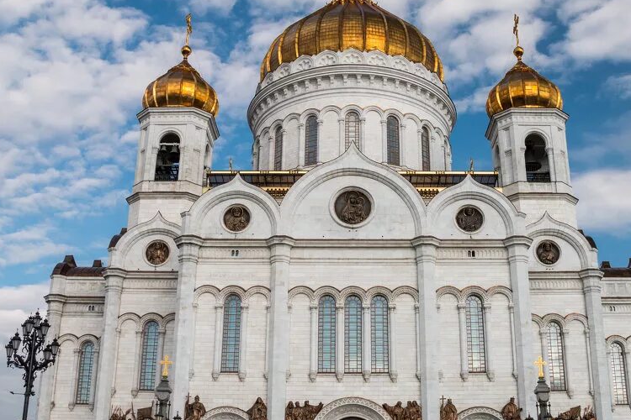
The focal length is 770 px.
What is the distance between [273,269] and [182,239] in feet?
11.4

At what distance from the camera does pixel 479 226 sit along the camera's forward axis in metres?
28.9

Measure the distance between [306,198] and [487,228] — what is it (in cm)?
691

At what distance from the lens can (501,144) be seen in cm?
3259

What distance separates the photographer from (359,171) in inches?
1160

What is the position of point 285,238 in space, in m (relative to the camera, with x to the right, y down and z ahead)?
(-1.08, 1.05, 28.01)

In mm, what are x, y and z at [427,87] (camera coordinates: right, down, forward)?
(5223, -5688, 35724)

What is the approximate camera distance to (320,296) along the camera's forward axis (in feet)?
91.8

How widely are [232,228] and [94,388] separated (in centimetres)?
795

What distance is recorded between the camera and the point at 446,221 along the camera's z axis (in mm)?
29024

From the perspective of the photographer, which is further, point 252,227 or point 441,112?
point 441,112

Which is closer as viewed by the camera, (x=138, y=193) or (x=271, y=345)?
(x=271, y=345)

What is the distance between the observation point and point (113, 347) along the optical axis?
28489 millimetres

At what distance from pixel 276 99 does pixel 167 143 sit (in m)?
6.14

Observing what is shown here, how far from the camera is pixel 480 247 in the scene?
28.5 metres

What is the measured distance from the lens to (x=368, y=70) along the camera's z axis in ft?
113

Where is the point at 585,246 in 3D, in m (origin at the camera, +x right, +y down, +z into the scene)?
(10.37, 1.40, 29.19)

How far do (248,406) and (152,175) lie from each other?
1090cm

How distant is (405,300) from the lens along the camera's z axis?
27.7m

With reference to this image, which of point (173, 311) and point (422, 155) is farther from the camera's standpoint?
point (422, 155)

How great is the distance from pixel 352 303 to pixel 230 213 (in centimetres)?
573
